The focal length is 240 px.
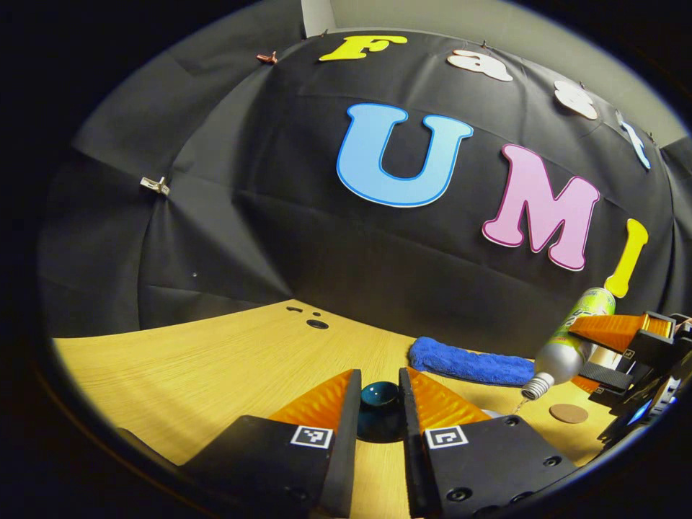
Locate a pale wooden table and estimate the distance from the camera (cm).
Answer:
[208,360], 24.9 cm

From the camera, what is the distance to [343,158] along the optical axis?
545 millimetres

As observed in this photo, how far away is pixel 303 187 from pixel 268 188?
11.3cm

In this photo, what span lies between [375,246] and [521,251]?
38.0 cm

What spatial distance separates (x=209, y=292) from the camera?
619 mm

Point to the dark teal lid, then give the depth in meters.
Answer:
(380, 396), 0.109 meters

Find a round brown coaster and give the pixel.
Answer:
[568,413]

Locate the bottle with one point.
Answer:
[566, 346]

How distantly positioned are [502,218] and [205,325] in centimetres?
69.3

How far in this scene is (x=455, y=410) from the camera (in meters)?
0.072

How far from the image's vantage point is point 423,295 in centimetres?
55.3

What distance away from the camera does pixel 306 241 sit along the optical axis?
2.044 feet

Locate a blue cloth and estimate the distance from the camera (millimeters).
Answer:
(468, 362), 382 millimeters

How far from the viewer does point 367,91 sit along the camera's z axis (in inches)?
20.16

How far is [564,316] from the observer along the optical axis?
1.378 ft

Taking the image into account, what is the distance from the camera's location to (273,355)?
0.333 meters

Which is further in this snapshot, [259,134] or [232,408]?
[259,134]

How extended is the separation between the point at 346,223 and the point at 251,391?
476 millimetres

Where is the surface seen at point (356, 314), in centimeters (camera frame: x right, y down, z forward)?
(2.6, 17.5, 62.7)

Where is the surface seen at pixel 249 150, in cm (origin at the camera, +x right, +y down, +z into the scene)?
(-31.0, -37.7, 59.6)

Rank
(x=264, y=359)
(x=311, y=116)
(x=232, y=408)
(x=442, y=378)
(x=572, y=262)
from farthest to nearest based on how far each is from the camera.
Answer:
1. (x=311, y=116)
2. (x=572, y=262)
3. (x=442, y=378)
4. (x=264, y=359)
5. (x=232, y=408)

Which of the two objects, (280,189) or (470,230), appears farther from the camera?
(280,189)
